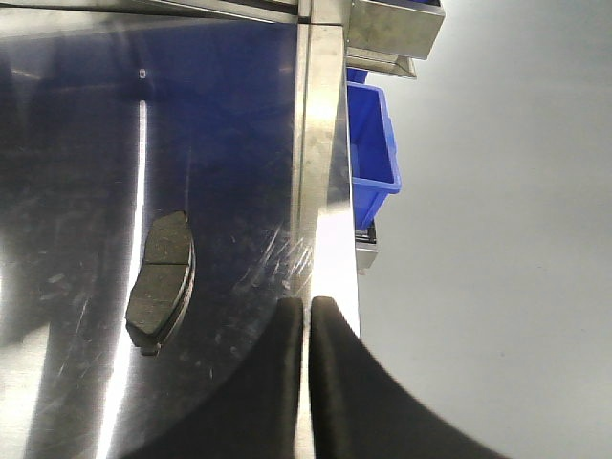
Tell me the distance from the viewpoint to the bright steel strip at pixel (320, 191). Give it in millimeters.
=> 411mm
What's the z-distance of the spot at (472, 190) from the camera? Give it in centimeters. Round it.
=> 151cm
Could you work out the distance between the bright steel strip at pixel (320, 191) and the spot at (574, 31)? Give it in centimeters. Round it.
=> 231cm
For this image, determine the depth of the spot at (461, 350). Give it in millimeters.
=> 1163mm
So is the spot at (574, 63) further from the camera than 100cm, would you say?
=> Yes
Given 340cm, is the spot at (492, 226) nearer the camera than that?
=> Yes
